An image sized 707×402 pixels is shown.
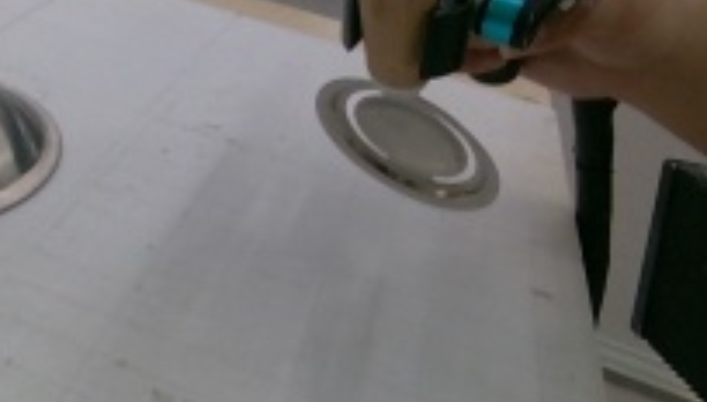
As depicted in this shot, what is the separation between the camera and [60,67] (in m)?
0.441

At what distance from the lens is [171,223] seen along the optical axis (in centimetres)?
34.9

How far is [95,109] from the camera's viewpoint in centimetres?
41.2

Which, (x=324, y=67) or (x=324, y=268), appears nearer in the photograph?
(x=324, y=268)

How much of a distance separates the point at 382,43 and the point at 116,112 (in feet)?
0.803

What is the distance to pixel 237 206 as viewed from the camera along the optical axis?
1.237 feet

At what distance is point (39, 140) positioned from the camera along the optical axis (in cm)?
36.2

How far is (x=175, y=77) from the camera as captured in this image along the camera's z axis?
47.1 cm

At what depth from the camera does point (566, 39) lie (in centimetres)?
30.6

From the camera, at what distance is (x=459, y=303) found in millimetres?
367

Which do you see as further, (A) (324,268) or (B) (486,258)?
(B) (486,258)

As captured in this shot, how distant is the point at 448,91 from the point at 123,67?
0.791 ft

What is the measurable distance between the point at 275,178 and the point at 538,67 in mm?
144

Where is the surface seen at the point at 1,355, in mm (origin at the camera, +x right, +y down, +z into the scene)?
(-126, 56, 257)

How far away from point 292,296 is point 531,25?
15.9 cm

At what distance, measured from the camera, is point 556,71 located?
346mm

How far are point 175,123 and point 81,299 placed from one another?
0.521ft

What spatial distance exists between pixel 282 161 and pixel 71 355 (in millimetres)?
188

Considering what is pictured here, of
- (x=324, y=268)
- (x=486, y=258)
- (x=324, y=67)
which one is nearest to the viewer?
(x=324, y=268)

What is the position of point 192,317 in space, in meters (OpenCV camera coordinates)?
(-0.066, 0.047, 0.304)

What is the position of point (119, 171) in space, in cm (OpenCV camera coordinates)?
(-11.9, -1.5, 37.0)

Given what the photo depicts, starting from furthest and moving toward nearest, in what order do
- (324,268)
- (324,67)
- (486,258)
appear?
(324,67) → (486,258) → (324,268)
